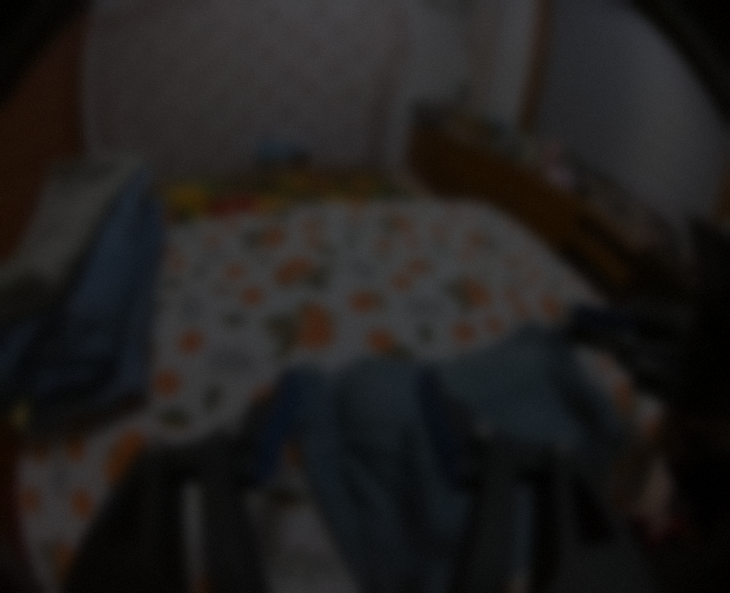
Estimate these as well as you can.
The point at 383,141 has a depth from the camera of 1856 millimeters.
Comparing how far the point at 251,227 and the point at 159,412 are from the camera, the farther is the point at 251,227.
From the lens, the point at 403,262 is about 284 millimeters away.
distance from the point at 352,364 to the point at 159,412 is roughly 133 millimeters
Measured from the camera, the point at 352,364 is 175 millimeters away.
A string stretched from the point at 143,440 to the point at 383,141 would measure 2211 millimeters.
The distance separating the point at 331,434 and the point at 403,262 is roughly 194 millimeters.
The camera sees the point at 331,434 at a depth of 138 millimeters.
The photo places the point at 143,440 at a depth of 122 millimeters.
